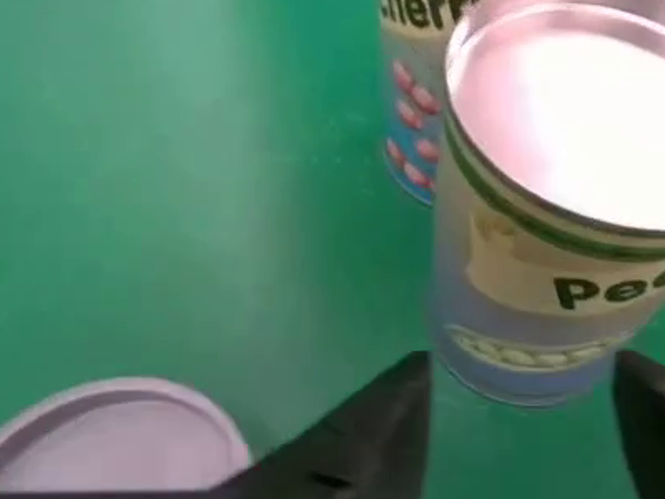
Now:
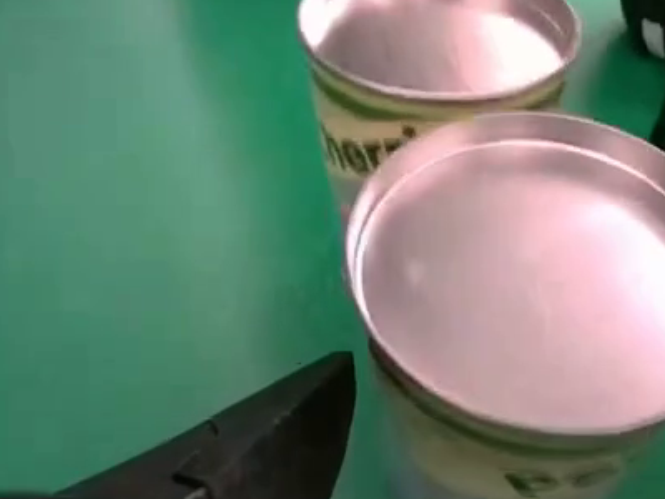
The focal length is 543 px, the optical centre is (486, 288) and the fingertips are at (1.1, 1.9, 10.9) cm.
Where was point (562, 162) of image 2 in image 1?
[632, 34]
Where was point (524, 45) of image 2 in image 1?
out of view
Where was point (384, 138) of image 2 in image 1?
out of view
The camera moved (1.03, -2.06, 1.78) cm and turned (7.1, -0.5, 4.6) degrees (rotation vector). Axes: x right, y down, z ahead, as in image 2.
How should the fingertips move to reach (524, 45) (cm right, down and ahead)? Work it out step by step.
Match in image 1: out of view, so can't triangulate
Depth by eye ≈ 13.5 cm
Right of the camera = (x − centre x) × depth ÷ focal length = (524 − 486) × 13.5 ÷ 543 = 0.9 cm
Down from the camera = (y − centre y) × depth ÷ focal length = (45 − 288) × 13.5 ÷ 543 = -6.0 cm
From the fingertips = (right, down, depth) − fingertips = (0.9, -6.0, 13.5) − (1.1, 1.9, 10.9) = (-0.2, -7.9, 2.6) cm
Would closing now pinch that exact spot? no
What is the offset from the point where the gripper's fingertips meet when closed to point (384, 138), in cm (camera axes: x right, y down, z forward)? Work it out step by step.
Match in image 1: out of view, so can't triangulate
Depth by eye ≈ 12.7 cm
Right of the camera = (x − centre x) × depth ÷ focal length = (384 − 486) × 12.7 ÷ 543 = -2.4 cm
Down from the camera = (y − centre y) × depth ÷ focal length = (138 − 288) × 12.7 ÷ 543 = -3.5 cm
From the fingertips = (right, down, depth) − fingertips = (-2.4, -3.5, 12.7) − (1.1, 1.9, 10.9) = (-3.5, -5.4, 1.8) cm
Would closing now pinch that exact spot? no
